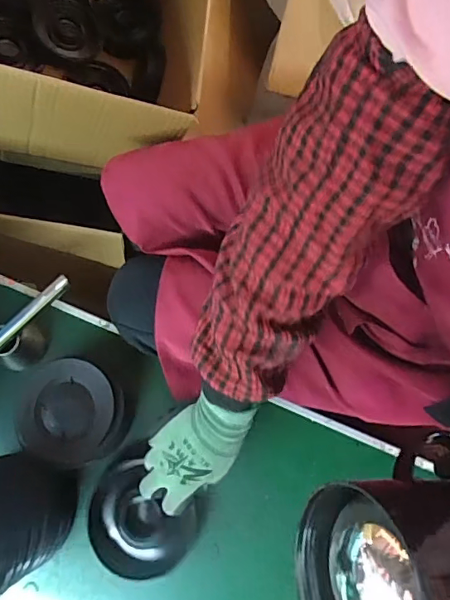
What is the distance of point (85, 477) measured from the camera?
1.960 ft

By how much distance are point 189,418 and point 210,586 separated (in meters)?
0.208

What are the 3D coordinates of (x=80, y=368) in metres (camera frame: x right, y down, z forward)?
(-0.166, 0.074, 0.564)

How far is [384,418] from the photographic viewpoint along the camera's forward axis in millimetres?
555

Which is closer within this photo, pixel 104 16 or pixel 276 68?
pixel 276 68

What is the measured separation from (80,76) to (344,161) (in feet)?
2.382

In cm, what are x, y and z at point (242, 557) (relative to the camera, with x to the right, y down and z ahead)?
(1.9, 28.9, 58.4)

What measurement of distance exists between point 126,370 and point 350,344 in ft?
0.954

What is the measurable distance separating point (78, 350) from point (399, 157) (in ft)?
1.564

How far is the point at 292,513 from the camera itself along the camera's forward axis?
1.973ft

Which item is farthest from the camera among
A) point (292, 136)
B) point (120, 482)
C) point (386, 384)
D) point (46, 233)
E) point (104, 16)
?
point (104, 16)

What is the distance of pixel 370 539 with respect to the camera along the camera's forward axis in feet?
1.165

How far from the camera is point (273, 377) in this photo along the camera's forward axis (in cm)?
45.0

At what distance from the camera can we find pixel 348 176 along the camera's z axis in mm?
309

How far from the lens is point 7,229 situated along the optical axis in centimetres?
71.6

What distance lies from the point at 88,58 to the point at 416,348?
29.78 inches

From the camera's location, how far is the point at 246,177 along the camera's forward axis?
55.3 centimetres

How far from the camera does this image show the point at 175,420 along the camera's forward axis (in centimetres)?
51.5

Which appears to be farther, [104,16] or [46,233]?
[104,16]

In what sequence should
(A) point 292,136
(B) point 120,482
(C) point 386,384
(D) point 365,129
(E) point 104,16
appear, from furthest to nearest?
(E) point 104,16
(B) point 120,482
(C) point 386,384
(A) point 292,136
(D) point 365,129

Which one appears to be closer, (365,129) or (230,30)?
(365,129)

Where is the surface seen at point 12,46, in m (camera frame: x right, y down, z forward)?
(-0.371, -0.444, 0.802)
